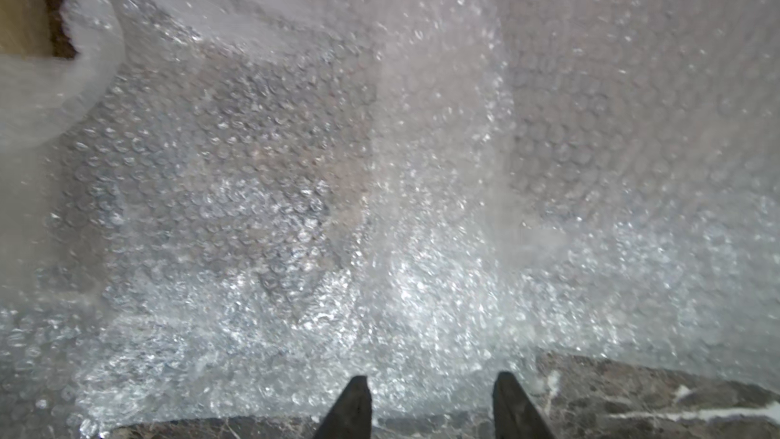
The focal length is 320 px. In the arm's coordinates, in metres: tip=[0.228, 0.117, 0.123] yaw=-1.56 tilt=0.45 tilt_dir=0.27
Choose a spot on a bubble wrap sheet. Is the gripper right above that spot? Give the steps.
Bubble wrap sheet: at (428, 151)
Where the gripper would land: (453, 287)
Error right in the image ~ -0.016 m
Error up in the image ~ 0.080 m
Image right, in the arm's axes = (cos(yaw), sin(yaw)) = (cos(-1.56), sin(-1.56)) = (0.011, -1.000)
Image up, in the arm's axes = (-sin(yaw), cos(yaw)) = (1.000, 0.011)
Move = error right * image right + error up * image up = -0.016 * (0.011, -1.000) + 0.080 * (1.000, 0.011) = (0.080, 0.017) m
Goal = tip + move = (0.228, 0.117) + (0.080, 0.017) = (0.308, 0.134) m
Length of the move = sqrt(0.080**2 + 0.017**2) = 0.082 m
Lined up (within 0.02 m)? 0.082 >= 0.02, so no
